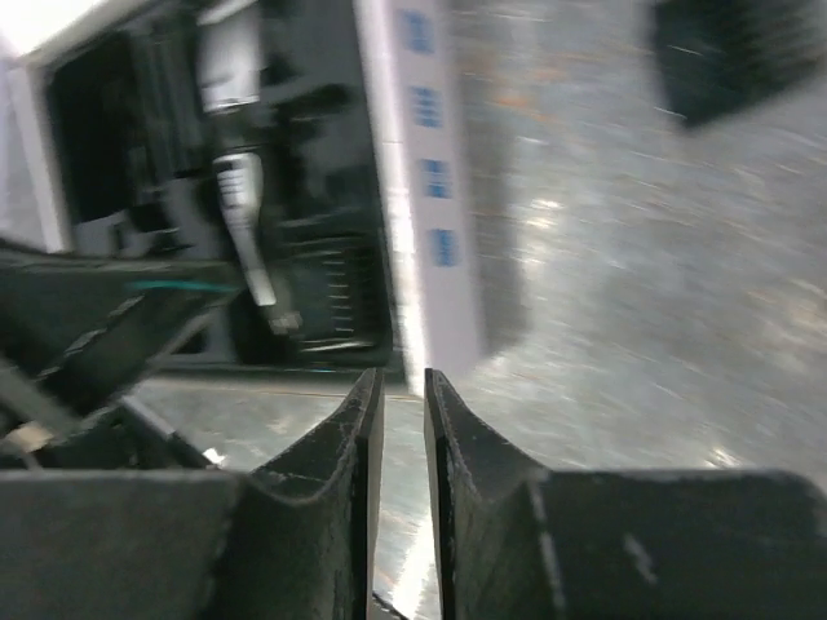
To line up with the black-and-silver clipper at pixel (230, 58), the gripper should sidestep left.
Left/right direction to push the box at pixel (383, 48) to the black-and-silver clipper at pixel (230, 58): left.
